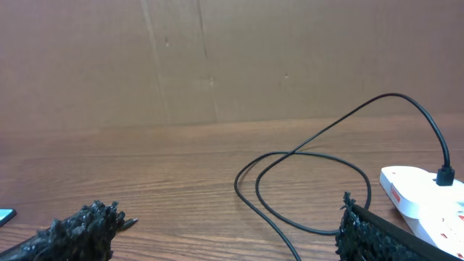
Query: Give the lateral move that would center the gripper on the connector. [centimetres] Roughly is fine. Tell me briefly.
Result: About 24 centimeters to the right, I think.
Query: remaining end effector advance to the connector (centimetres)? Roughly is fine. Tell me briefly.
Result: It's 14 centimeters.
